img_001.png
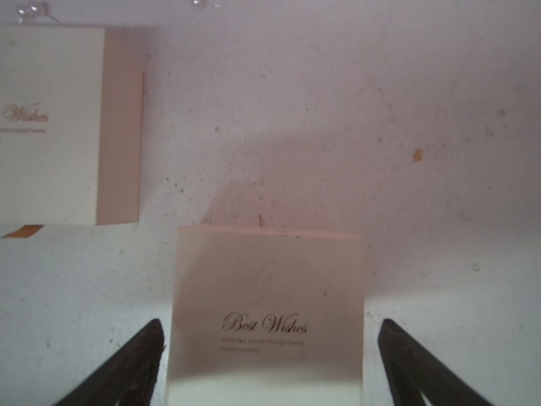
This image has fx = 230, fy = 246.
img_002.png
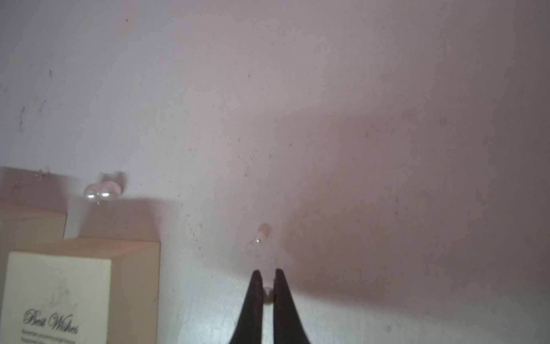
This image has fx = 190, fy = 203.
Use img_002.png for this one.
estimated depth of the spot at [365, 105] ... 11.5 cm
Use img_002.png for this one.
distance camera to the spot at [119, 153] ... 14.9 cm
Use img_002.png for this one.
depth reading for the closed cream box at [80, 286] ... 10.4 cm
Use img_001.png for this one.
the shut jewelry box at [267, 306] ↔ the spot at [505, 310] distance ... 16.0 cm
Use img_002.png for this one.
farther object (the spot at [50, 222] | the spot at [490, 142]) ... The spot at [50, 222]
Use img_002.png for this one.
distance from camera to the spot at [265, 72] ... 13.1 cm
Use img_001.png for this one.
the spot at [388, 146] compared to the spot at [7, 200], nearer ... The spot at [7, 200]
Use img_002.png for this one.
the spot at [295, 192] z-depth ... 11.9 cm
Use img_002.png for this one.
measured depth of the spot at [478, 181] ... 9.9 cm
